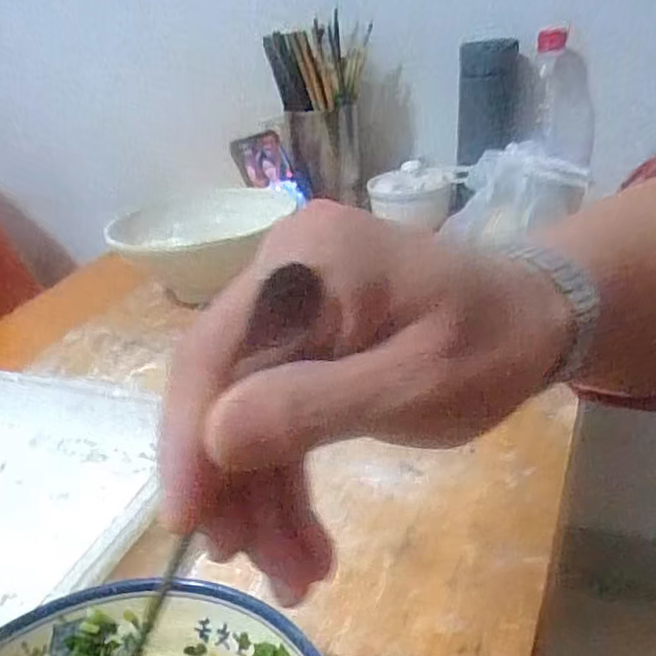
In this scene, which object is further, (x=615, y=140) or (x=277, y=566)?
(x=615, y=140)

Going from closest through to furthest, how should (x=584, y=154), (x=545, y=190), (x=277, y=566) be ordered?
(x=277, y=566), (x=545, y=190), (x=584, y=154)

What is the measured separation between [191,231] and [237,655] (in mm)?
709

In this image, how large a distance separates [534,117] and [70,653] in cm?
85.6

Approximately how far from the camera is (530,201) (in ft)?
2.744

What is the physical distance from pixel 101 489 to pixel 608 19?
0.835 m

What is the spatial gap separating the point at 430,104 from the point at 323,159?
174 mm

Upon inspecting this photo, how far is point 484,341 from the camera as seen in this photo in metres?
0.168

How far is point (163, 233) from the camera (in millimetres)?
904

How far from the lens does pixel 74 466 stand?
49.2 cm

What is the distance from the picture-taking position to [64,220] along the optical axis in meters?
1.565

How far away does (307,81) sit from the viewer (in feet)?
3.126

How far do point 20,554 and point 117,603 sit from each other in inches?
6.44

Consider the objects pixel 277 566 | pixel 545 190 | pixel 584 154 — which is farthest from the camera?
pixel 584 154

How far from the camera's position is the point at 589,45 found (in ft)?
3.044

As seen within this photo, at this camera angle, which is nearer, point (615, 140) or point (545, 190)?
point (545, 190)

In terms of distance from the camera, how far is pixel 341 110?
1001 millimetres

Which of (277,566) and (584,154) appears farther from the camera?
(584,154)

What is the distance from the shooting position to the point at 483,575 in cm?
36.0

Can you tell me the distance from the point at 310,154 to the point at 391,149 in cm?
13.4

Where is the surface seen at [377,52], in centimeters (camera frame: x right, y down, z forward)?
(6.4, -36.3, 102.3)

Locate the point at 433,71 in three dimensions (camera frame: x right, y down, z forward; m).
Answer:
(0.143, -0.339, 1.027)

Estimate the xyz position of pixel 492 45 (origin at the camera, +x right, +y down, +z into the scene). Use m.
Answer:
(0.209, -0.346, 0.962)
